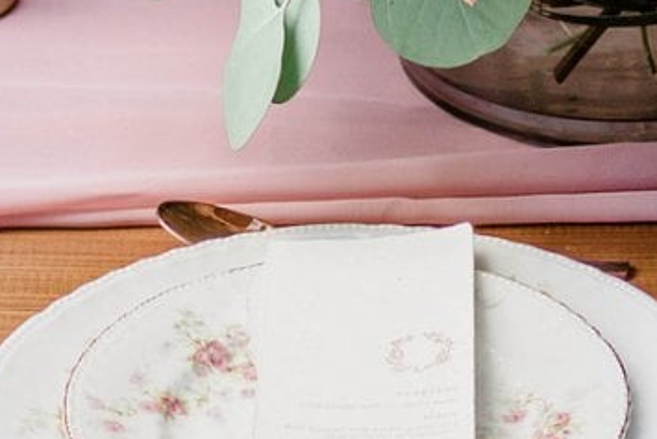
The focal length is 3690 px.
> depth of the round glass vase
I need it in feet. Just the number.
4.8
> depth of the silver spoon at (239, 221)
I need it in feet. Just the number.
4.7
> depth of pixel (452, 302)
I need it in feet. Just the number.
4.3
